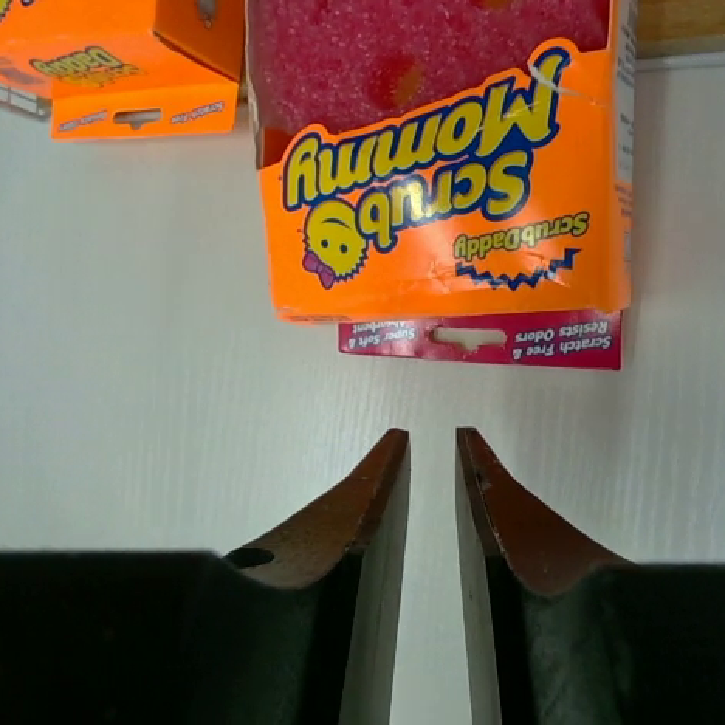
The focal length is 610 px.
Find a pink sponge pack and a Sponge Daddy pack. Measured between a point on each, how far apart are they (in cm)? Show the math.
Pink sponge pack: pixel (346, 54), depth ≈ 16.8 cm
Sponge Daddy pack: pixel (481, 202), depth ≈ 15.3 cm
Offset across the image ≈ 5.8 cm
Depth offset = 16.8 - 15.3 = 1.5 cm
Total distance = sqrt(offset across the image^2 + depth offset^2) = sqrt(5.8^2 + 1.5^2) = 6.0 cm
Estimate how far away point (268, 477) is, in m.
0.232
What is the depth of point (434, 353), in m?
0.204
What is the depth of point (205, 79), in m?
0.216
